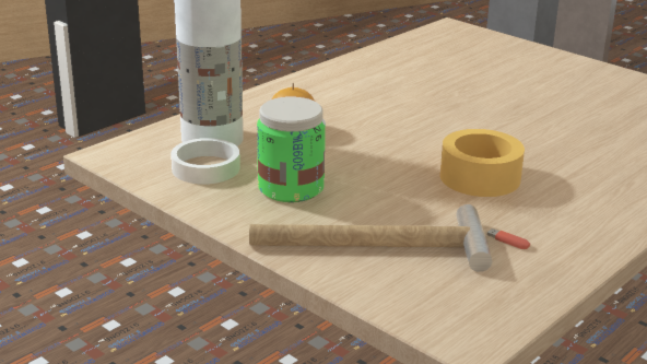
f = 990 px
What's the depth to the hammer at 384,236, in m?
Looks like 1.15 m.
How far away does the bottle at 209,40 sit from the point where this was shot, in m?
Maybe 1.30 m.
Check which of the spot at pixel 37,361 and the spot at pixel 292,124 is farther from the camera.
It would be the spot at pixel 37,361.
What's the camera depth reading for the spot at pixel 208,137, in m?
That's 1.37 m.
